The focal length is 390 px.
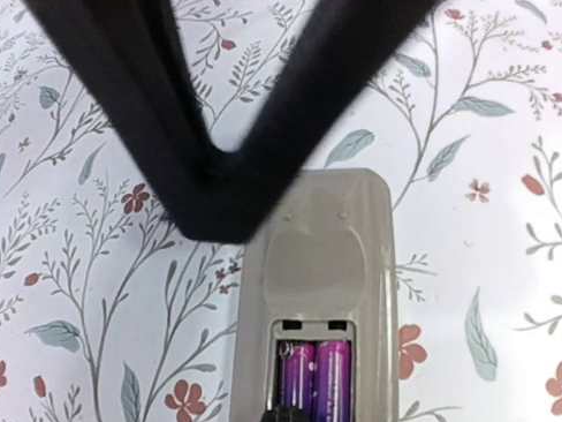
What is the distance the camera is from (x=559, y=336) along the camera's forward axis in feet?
0.36

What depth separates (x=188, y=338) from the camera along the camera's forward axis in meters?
0.13

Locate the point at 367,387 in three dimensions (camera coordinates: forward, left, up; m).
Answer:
(0.095, -0.023, -0.047)

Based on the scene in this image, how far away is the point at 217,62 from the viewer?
19.8cm

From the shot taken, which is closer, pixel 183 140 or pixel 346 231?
pixel 183 140

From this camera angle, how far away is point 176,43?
2.52 inches

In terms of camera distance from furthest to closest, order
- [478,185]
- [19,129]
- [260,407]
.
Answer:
[19,129] > [478,185] > [260,407]

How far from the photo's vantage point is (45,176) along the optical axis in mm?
181

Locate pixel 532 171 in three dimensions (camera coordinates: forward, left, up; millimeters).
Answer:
(140, -104, 17)

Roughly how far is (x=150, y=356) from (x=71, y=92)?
0.17 meters

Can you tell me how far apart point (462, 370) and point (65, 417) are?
0.14m

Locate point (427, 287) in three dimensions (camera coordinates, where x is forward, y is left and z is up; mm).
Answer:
(126, -50, -26)

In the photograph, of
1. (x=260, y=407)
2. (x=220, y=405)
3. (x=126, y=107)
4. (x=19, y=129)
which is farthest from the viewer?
(x=19, y=129)

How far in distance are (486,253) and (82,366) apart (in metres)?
0.16

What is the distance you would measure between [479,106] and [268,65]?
10.5 cm

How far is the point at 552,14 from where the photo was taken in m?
0.19

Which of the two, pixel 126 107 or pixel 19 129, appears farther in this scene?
pixel 19 129

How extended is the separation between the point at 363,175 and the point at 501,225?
58 mm

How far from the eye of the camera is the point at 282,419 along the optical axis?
0.08 m

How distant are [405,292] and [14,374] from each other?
0.533 feet

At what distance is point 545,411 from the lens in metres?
0.10

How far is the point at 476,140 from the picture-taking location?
0.496ft

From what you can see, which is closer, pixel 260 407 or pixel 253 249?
pixel 260 407
